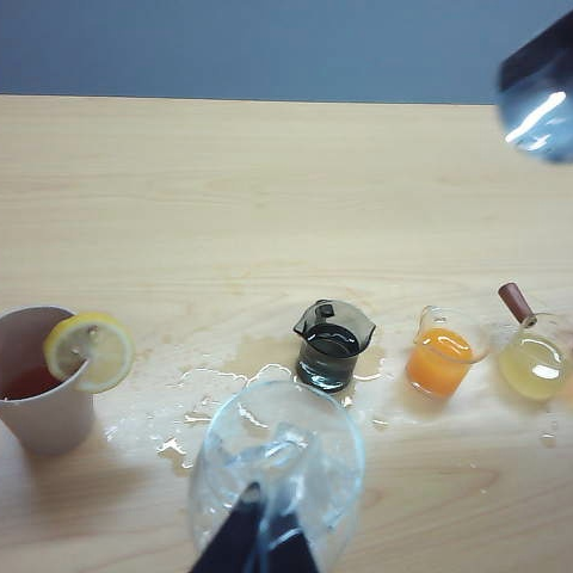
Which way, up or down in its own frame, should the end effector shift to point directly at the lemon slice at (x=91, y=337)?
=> down
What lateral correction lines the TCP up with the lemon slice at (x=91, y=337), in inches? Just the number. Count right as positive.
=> -5.4
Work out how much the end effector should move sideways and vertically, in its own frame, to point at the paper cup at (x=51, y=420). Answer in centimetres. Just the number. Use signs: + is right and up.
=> -16.5, -16.6
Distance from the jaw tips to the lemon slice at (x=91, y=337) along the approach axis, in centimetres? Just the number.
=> 22.1
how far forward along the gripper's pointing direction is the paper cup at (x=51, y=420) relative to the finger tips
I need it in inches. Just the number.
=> 7.9
